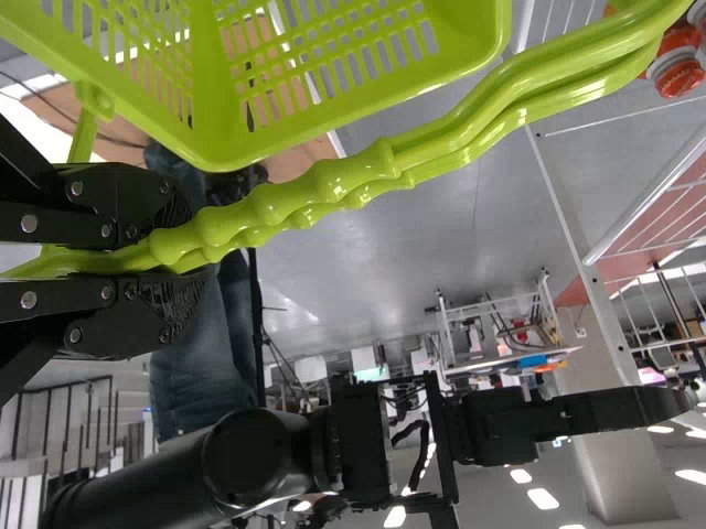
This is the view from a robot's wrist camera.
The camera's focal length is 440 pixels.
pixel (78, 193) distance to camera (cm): 14.5
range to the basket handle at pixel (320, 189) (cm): 14.2
